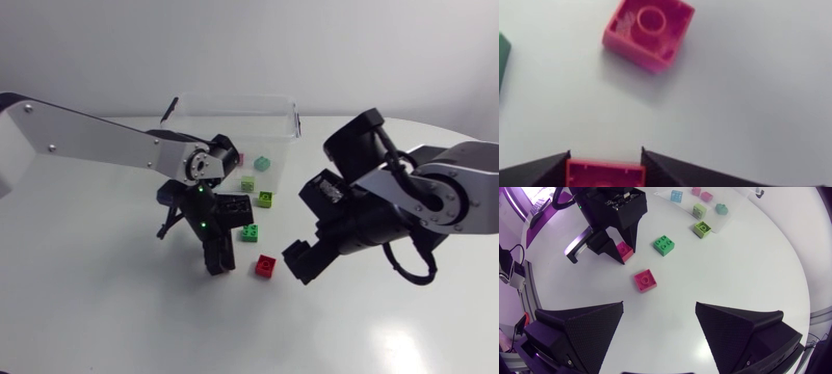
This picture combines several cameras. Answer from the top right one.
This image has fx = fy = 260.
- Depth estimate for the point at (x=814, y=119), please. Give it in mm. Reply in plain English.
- In camera coordinates, the point at (x=814, y=119) has a depth of 166 mm.
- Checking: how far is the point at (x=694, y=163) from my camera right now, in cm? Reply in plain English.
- Measured from the camera, the point at (x=694, y=163) is 13.4 cm away.
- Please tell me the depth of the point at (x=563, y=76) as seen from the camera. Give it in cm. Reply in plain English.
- The range from the camera to the point at (x=563, y=76) is 11.8 cm.
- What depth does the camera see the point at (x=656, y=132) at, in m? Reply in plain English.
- In this image, the depth of the point at (x=656, y=132) is roughly 0.129 m.
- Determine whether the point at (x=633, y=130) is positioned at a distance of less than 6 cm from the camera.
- nope
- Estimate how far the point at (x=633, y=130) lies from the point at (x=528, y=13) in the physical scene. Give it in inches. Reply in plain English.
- In the real scene, the point at (x=528, y=13) and the point at (x=633, y=130) are separated by 3.2 in, point to point.
